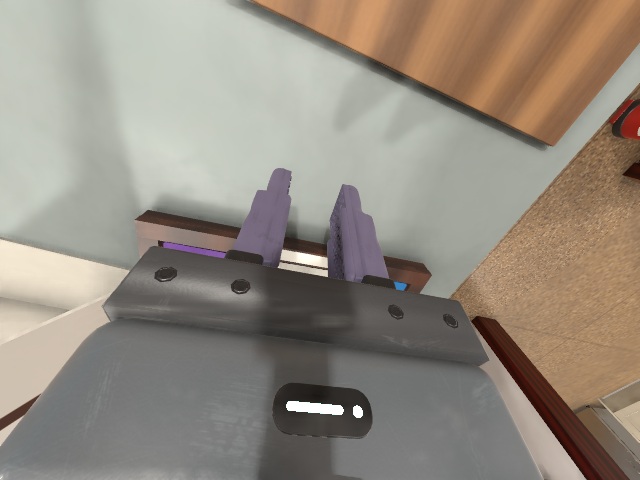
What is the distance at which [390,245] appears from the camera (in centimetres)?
25.1

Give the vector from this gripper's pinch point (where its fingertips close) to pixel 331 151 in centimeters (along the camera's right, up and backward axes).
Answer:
(1.4, 4.5, -4.3)

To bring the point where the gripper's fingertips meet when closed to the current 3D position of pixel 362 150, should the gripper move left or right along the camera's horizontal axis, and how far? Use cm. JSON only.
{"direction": "right", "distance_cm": 4.0}

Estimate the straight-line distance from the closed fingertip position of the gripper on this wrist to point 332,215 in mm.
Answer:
18

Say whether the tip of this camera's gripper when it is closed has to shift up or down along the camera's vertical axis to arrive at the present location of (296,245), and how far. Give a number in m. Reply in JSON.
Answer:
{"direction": "down", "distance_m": 0.033}

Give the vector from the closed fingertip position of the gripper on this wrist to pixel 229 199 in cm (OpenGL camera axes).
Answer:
(-7.5, 0.8, -5.9)

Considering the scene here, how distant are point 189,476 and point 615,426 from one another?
4605 millimetres

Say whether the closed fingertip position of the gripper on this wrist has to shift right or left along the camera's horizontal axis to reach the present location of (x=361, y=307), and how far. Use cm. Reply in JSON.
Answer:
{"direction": "right", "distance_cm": 1.6}

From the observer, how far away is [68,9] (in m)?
0.139

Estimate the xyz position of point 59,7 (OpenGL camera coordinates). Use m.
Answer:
(-0.152, 0.136, -0.139)

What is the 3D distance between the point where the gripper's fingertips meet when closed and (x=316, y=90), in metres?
0.082

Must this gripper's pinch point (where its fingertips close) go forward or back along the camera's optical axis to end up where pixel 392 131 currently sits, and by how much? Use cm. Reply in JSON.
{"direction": "forward", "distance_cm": 3.8}

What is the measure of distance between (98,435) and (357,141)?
0.657 ft

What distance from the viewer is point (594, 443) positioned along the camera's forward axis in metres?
1.124

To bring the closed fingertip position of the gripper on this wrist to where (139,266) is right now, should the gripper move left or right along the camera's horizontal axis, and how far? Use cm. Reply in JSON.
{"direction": "left", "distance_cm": 3.9}

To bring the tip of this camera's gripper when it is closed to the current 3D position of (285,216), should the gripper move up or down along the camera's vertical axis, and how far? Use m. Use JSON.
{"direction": "down", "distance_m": 0.017}

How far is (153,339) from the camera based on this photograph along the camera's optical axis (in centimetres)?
4.6

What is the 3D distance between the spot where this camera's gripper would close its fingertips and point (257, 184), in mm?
75

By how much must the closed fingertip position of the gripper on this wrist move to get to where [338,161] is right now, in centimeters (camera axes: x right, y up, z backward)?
(2.0, 3.8, -4.8)

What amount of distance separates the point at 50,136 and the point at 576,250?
2.137m
